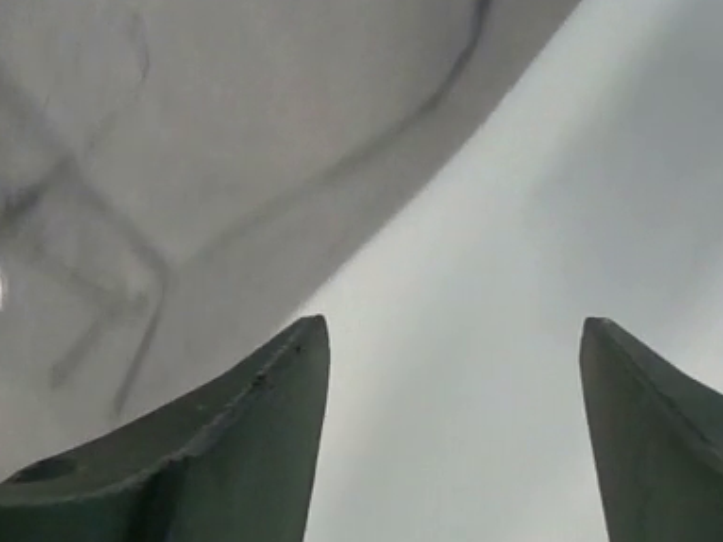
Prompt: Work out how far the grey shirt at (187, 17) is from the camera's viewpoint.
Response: Somewhere near 0.266 meters.

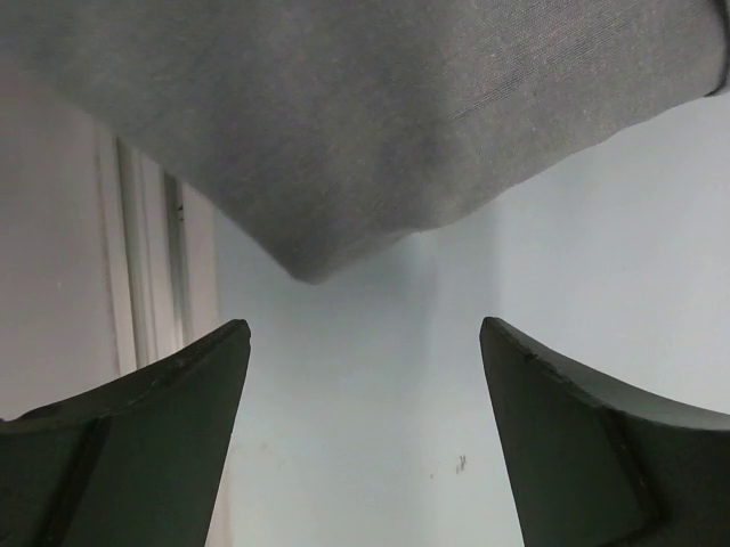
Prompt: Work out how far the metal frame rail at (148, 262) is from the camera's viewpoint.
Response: Somewhere near 0.189 meters.

